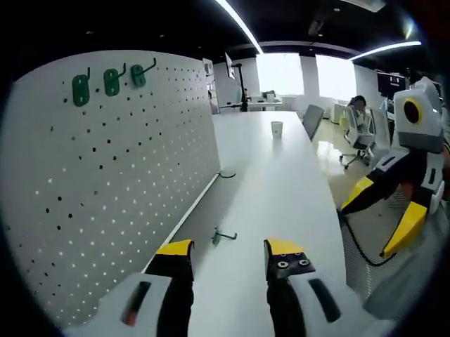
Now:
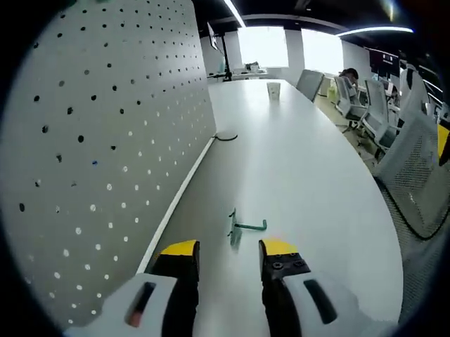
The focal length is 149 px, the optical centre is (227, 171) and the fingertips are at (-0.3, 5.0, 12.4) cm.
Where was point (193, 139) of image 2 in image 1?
[193, 173]
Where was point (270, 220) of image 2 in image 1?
[241, 234]
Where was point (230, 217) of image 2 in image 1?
[215, 229]
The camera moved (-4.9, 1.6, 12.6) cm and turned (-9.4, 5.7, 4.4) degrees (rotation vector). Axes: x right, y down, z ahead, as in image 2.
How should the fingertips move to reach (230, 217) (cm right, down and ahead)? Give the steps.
Match in image 1: (215, 229)
Lens distortion: small
Corrected for the turn = (215, 229) rotated by (9.4, -5.7, -4.4) degrees = (204, 204)
Shift in x = 204 - 230 = -26 px
Pixels from centre = 204 - 227 = -23 px
Depth = (focal length · move right - pixels from centre · move ahead) / shift = (149 · (-4.9) - (-23) · 12.6) / (-26) = (-730.1 - (-289.8)) / (-26) = -440.3 / (-26) = 16.9 cm
Right of the camera = (x - centre x) · depth / focal length = (230 - 227) · 16.9 / 149 = 0.3 cm
Down from the camera = (y - centre y) · depth / focal length = (217 - 171) · 16.9 / 149 = 5.2 cm
From the fingertips = (right, down, depth) - fingertips = (0.3, 5.2, 16.9) - (-0.3, 5.0, 12.4) = (0.6, 0.2, 4.5) cm
Between the fingers? no
